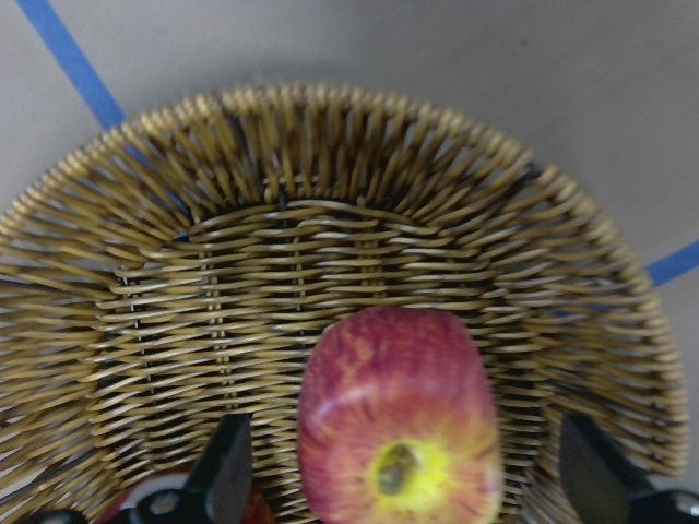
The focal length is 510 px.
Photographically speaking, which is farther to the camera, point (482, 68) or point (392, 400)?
point (482, 68)

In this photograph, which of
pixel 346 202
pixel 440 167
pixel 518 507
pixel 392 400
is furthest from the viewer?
pixel 518 507

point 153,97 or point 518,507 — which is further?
point 518,507

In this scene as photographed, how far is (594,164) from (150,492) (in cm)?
18.0

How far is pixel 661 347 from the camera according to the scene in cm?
17.5

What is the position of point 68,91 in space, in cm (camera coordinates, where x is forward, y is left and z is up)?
(18.7, 10.7, 6.3)

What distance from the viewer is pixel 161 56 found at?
18.3 centimetres

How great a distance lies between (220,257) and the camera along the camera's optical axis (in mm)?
198

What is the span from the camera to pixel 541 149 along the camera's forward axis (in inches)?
7.53

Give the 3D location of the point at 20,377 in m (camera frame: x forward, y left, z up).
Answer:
(0.190, 0.127, -0.043)

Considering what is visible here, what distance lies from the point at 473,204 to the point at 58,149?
157 millimetres

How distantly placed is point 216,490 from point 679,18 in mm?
208

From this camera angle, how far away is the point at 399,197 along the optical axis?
188mm

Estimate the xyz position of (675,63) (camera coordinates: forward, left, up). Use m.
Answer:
(0.182, -0.114, 0.071)

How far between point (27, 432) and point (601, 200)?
0.792ft

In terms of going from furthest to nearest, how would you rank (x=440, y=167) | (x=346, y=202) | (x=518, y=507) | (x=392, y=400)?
1. (x=518, y=507)
2. (x=346, y=202)
3. (x=440, y=167)
4. (x=392, y=400)

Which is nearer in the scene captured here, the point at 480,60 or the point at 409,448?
the point at 409,448

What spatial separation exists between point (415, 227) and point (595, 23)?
0.313ft

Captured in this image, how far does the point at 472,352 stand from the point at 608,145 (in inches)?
3.76

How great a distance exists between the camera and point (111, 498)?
219 mm

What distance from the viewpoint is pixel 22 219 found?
16.5 centimetres

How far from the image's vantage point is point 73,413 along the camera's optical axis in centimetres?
21.0

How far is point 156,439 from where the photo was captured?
0.719 feet
